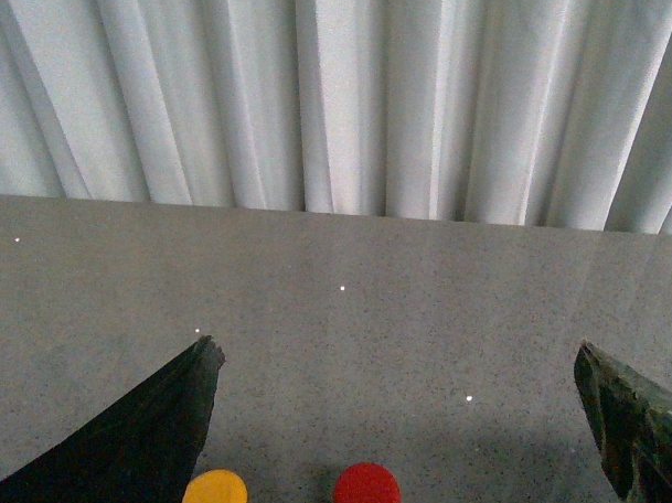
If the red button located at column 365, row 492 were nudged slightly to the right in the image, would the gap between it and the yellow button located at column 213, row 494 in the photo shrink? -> no
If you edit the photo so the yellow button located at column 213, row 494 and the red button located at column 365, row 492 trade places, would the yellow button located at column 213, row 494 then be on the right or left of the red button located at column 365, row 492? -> right
